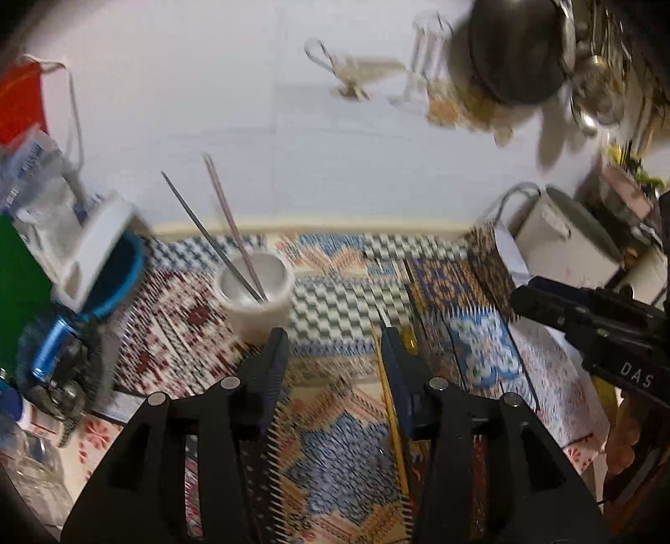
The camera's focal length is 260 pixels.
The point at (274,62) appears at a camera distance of 0.232 meters.
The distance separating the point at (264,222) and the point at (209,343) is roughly 0.215 meters.
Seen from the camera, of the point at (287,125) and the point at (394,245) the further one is the point at (394,245).
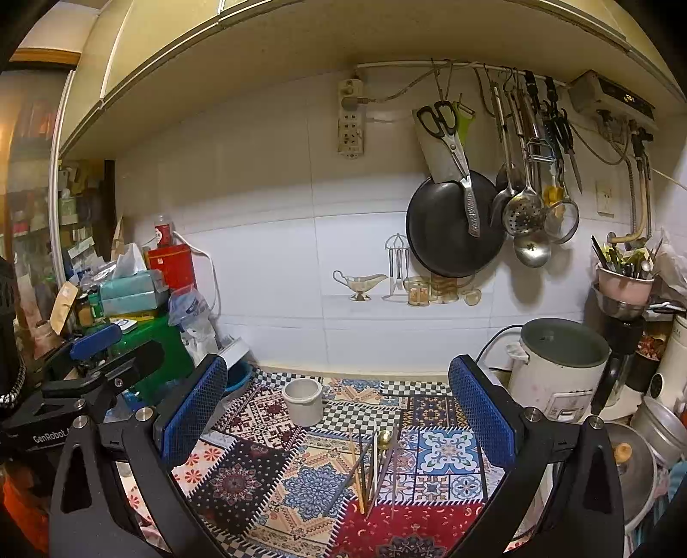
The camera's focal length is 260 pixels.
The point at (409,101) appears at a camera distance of 0.494 meters.
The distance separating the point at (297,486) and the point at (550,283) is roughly 0.757 meters.
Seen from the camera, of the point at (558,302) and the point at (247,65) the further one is the point at (558,302).
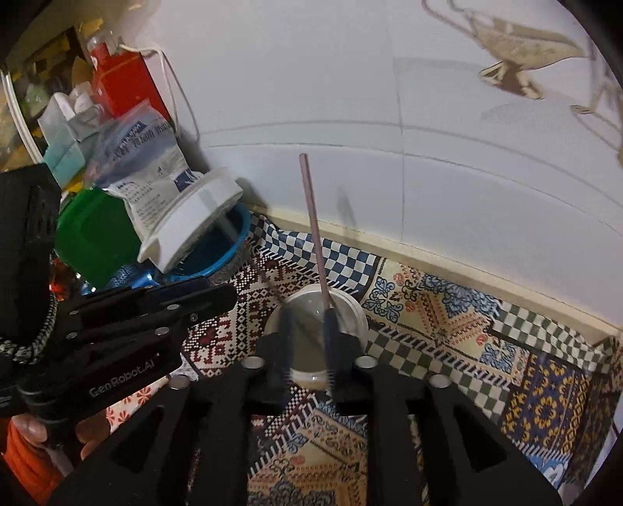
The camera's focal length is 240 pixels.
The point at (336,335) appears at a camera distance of 0.093 meters.
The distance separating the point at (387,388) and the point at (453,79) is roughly 0.205 meters.
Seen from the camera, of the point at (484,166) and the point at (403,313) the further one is the point at (403,313).
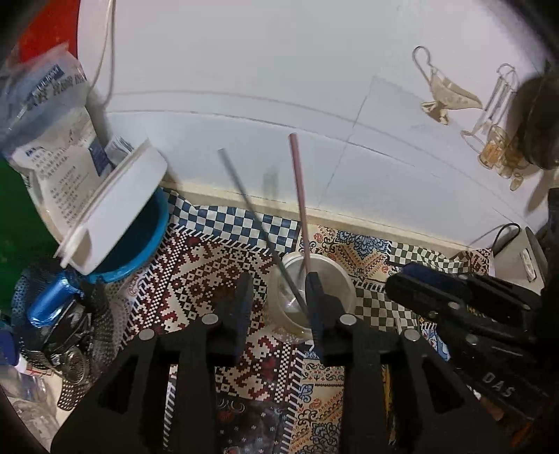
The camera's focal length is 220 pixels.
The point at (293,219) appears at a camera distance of 0.347 meters.
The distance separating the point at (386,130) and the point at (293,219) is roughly 0.198 meters.
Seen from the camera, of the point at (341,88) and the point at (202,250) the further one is the point at (202,250).
